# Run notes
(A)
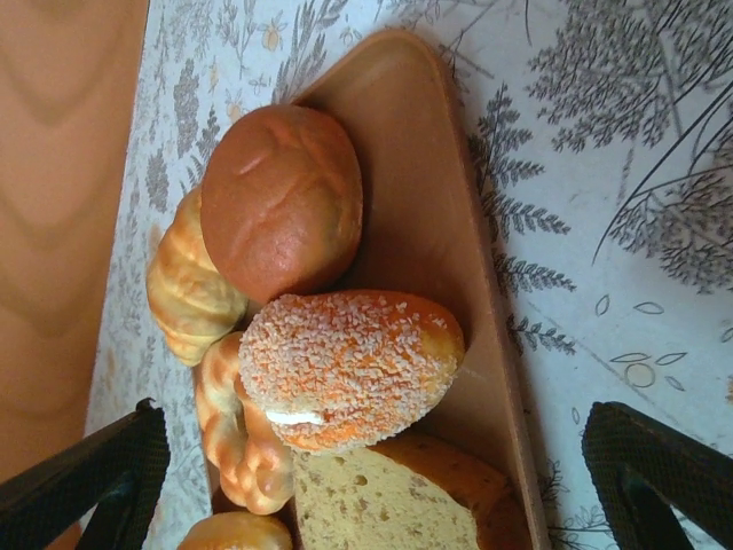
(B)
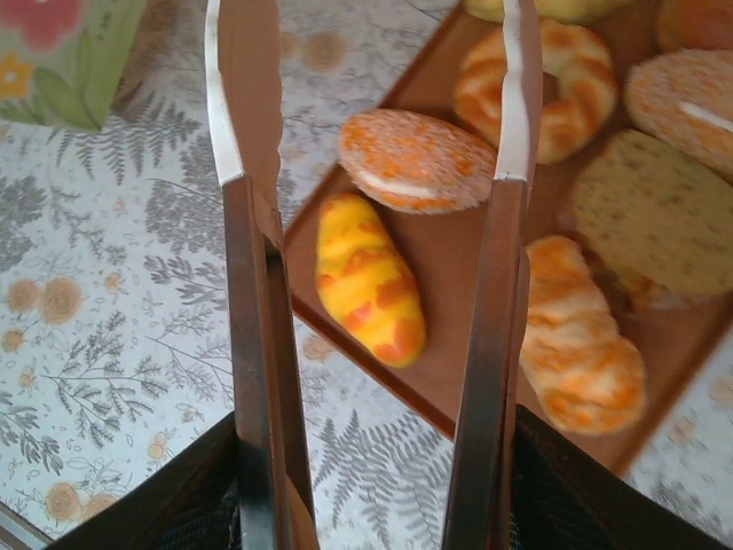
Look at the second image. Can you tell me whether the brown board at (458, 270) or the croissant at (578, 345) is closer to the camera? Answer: The croissant is closer.
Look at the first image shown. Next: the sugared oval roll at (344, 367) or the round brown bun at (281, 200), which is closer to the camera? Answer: The sugared oval roll, it seems.
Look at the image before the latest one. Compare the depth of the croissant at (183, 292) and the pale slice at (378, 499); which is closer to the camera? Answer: The pale slice is closer.
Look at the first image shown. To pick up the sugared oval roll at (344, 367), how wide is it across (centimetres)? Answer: Somewhere near 5.4 cm.
